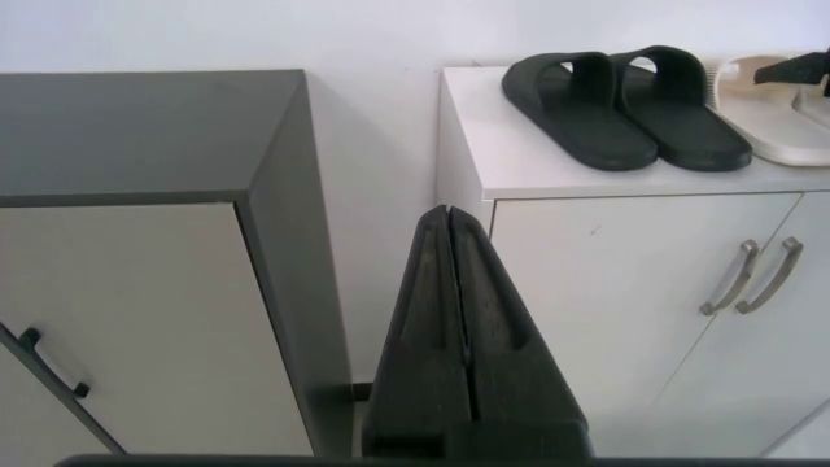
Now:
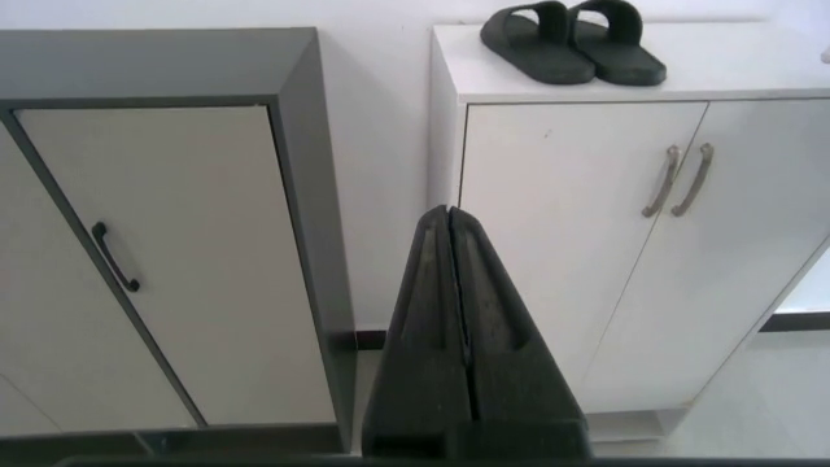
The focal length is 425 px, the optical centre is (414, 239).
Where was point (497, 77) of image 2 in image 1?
[528, 154]
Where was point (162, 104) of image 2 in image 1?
[98, 201]
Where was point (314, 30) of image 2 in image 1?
[301, 73]
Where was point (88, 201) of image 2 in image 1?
[14, 307]
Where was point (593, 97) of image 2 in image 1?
[654, 191]
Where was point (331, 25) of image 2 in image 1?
[321, 65]
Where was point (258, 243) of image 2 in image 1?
[232, 348]
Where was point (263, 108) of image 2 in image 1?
[230, 205]
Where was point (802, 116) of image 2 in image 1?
out of view
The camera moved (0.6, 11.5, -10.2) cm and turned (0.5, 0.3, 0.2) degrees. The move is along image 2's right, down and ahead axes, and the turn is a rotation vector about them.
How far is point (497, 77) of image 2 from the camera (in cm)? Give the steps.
Same point in image 1: (528, 154)
Lens distortion: small
Corrected for the turn = (528, 154) rotated by (-0.5, -0.3, -0.2) degrees = (525, 158)
Shift in y = 158 - 77 = 81 px
Pixels from centre = 158 - 239 = -81 px
Depth = (focal length · move down - pixels from centre · move ahead) / shift = (425 · 11.5 - (-81) · (-10.2)) / 81 = (4887.5 - 826.2) / 81 = 4061.3 / 81 = 50.1 cm
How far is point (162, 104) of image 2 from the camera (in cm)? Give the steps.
Same point in image 1: (98, 201)
Lens distortion: small
Corrected for the turn = (98, 201) rotated by (-0.5, -0.3, -0.2) degrees = (95, 206)
Shift in y = 206 - 104 = 102 px
Pixels from centre = 206 - 239 = -33 px
Depth = (focal length · move down - pixels from centre · move ahead) / shift = (425 · 11.5 - (-33) · (-10.2)) / 102 = (4887.5 - 336.6) / 102 = 4550.9 / 102 = 44.6 cm
